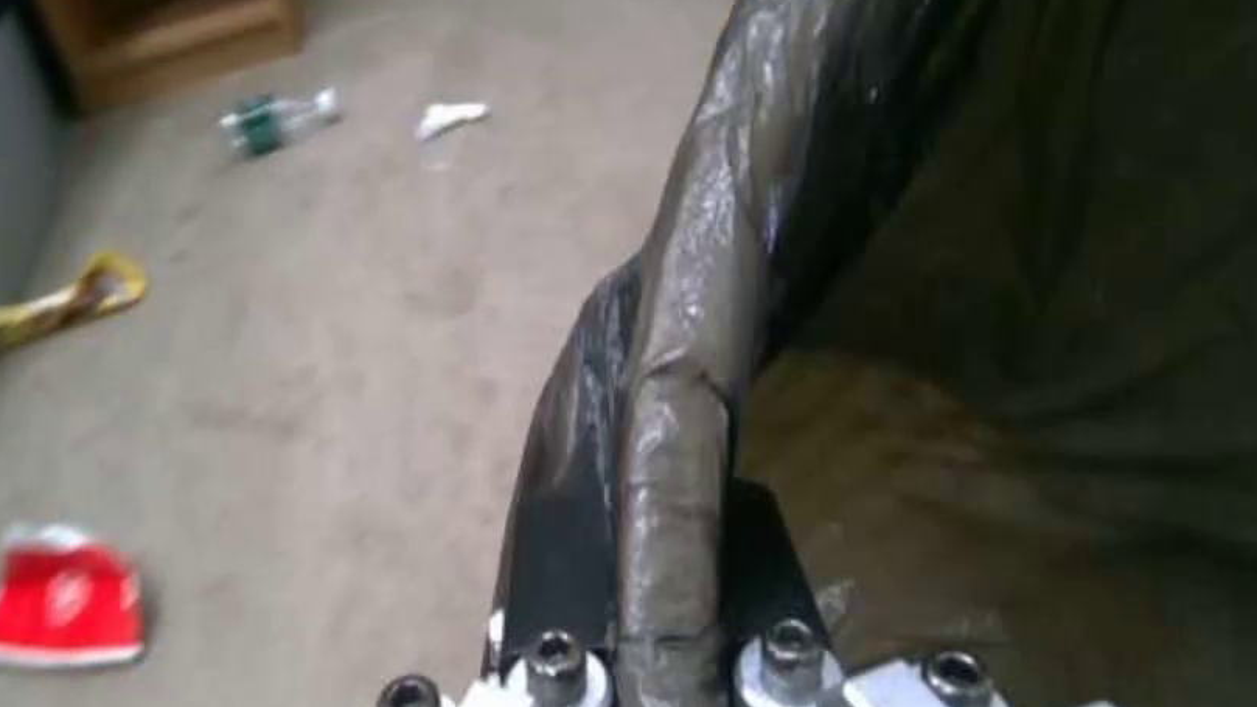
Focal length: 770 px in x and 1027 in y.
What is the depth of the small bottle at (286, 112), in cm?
115.8
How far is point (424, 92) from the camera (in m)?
1.273
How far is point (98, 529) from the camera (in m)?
0.789
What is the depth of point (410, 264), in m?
0.981
